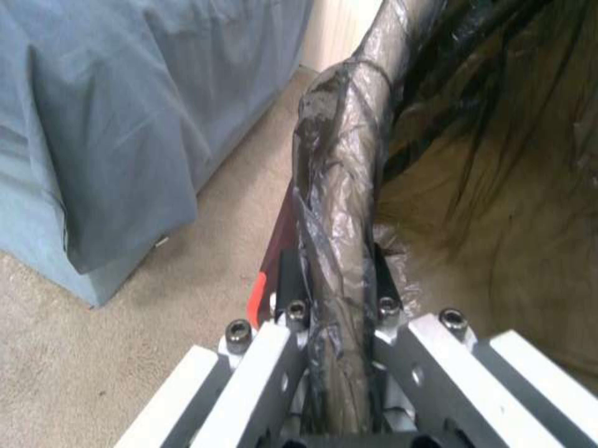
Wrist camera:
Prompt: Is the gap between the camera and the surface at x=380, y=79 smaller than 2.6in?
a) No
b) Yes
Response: a

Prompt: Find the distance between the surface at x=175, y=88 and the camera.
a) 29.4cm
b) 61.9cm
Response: a

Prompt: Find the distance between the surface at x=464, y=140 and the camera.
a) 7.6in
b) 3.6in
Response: a

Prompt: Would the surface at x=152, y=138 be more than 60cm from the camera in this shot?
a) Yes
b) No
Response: b

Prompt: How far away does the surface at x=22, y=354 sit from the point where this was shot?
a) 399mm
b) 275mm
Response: a

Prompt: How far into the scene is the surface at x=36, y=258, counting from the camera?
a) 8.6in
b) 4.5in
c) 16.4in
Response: c

